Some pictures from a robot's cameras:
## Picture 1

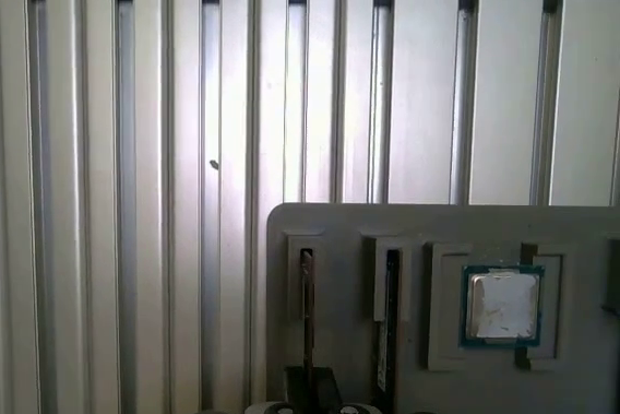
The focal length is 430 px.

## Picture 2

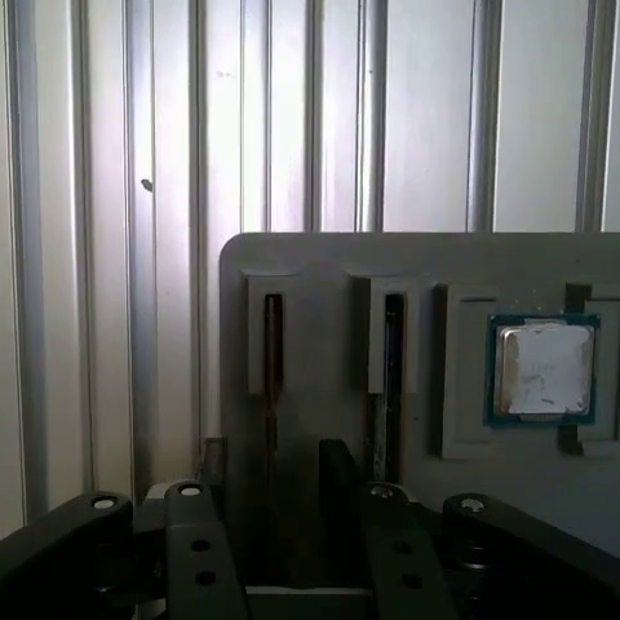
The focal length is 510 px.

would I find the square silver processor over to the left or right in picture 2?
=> right
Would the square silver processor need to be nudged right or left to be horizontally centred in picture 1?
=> left
